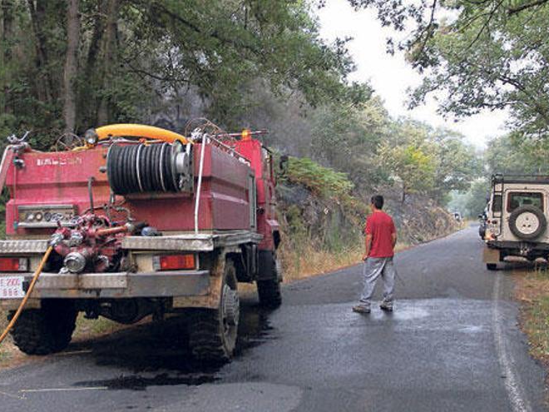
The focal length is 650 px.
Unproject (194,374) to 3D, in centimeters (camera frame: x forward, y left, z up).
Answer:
(617, 77, -161)

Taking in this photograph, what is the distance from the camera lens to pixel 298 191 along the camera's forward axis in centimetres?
2268

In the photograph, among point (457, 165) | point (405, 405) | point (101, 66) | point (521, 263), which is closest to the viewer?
point (405, 405)

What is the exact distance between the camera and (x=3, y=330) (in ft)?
26.8

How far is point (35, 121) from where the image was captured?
1364cm

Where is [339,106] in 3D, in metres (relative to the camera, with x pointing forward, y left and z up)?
(16.75, -1.67, 2.57)

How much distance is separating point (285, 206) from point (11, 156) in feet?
48.0

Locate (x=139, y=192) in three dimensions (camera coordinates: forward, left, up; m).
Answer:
(6.34, 1.34, 0.13)

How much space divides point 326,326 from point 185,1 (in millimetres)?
8902

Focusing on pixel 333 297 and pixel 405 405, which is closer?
pixel 405 405

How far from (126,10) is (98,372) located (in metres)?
11.0

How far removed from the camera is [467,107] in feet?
66.3

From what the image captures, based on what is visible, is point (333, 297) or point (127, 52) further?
point (127, 52)

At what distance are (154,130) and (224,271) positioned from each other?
254 cm

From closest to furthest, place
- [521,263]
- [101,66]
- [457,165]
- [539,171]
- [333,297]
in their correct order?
[333,297], [101,66], [521,263], [539,171], [457,165]

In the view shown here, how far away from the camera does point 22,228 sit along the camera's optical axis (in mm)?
6738

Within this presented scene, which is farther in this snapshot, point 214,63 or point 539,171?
point 539,171

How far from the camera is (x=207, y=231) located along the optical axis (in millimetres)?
6507

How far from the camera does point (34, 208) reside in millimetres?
6749

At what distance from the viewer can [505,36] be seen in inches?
730

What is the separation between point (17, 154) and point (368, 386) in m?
4.30

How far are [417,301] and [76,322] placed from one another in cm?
576

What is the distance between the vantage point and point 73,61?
12.7 m
